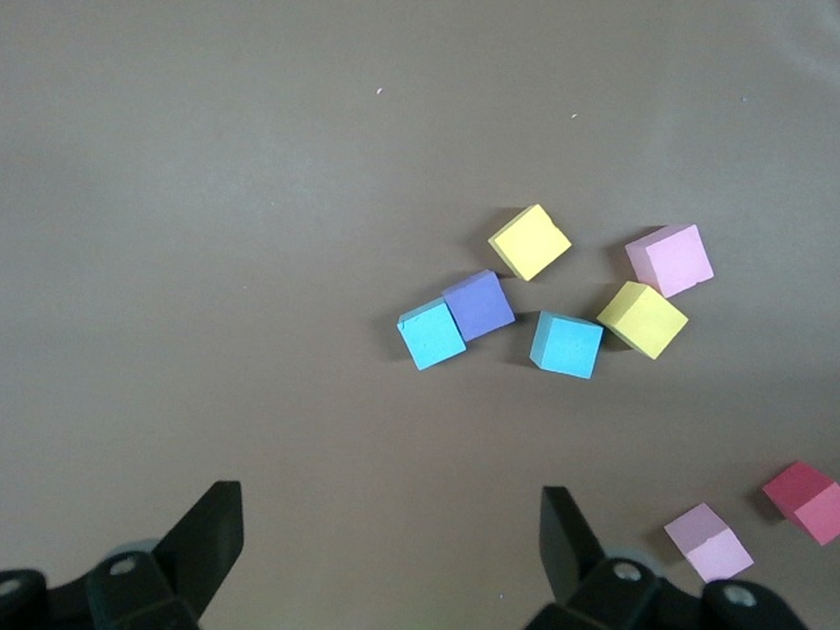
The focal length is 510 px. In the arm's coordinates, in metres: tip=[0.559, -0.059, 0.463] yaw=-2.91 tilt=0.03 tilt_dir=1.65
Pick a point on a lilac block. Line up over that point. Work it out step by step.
Lilac block: pixel (477, 301)
Going straight down, the gripper lands at: (417, 332)
Gap right in the image ≈ 0.067 m
Gap up in the image ≈ 0.032 m
Image right, in the arm's axes = (cos(yaw), sin(yaw)) = (cos(-2.91), sin(-2.91)) = (-0.973, -0.230)
Image up, in the arm's axes = (-sin(yaw), cos(yaw)) = (0.230, -0.973)
Move = gap right × image right + gap up × image up = 0.067 × (-0.973, -0.230) + 0.032 × (0.230, -0.973) = (-0.058, -0.047) m
Goal = tip + move = (0.559, -0.059) + (-0.058, -0.047) = (0.501, -0.106) m
Distance to move = √((-0.058)² + (-0.047)²) = 0.075 m
Lined up before moving (within 0.02 m)? 0.075 ≥ 0.02, so no
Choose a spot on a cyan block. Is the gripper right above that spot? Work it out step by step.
Cyan block: pixel (429, 334)
Going straight down, the gripper lands at: (417, 332)
Gap right in the image ≈ 0.014 m
Gap up in the image ≈ -0.002 m
Image right, in the arm's axes = (cos(yaw), sin(yaw)) = (cos(-2.91), sin(-2.91)) = (-0.973, -0.230)
Image up, in the arm's axes = (-sin(yaw), cos(yaw)) = (0.230, -0.973)
Move = gap right × image right + gap up × image up = 0.014 × (-0.973, -0.230) + (-0.002) × (0.230, -0.973) = (-0.014, -0.001) m
Goal = tip + move = (0.559, -0.059) + (-0.014, -0.001) = (0.545, -0.060) m
Distance to move = √((-0.014)² + (-0.001)²) = 0.014 m
Lined up (within 0.02 m)? 0.014 < 0.02, so yes
